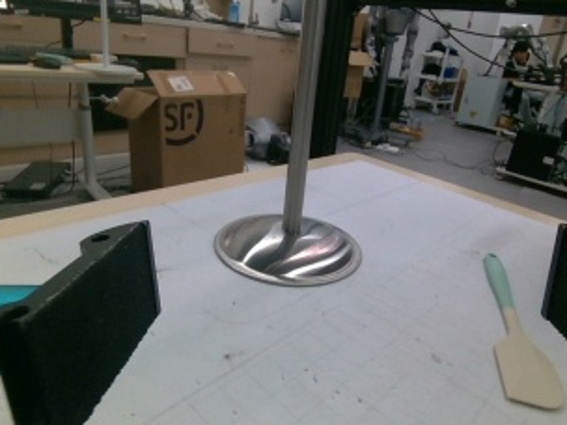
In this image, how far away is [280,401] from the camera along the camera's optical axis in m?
0.240

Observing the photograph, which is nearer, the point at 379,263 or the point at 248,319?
the point at 248,319

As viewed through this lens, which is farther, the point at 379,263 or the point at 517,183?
the point at 517,183

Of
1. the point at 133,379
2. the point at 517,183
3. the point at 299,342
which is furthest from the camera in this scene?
the point at 517,183

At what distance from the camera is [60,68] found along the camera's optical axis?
1.446 meters

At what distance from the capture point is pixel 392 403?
245mm

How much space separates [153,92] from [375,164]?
129.6cm

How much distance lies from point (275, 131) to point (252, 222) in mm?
2364

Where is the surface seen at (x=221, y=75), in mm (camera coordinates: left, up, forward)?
(320, 710, 2128)

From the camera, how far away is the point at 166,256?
1.258ft

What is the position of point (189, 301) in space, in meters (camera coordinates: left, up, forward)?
(0.074, -0.070, 0.324)

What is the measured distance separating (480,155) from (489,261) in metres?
3.438

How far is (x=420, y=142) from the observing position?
3.692 m

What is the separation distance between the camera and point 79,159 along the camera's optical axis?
2.372 metres

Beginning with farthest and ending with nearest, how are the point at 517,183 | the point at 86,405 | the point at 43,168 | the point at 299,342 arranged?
the point at 517,183, the point at 43,168, the point at 299,342, the point at 86,405

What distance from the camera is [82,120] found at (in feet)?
5.971

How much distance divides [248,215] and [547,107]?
144.69 inches

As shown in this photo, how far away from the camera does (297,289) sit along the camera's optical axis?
35.3cm

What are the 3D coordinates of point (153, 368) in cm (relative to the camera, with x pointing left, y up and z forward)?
(8.1, -9.8, 25.7)

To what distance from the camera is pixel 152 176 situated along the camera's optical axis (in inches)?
76.01

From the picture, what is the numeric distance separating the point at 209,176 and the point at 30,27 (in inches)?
41.85

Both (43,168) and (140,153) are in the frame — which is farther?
(43,168)

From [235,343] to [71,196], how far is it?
1941 mm
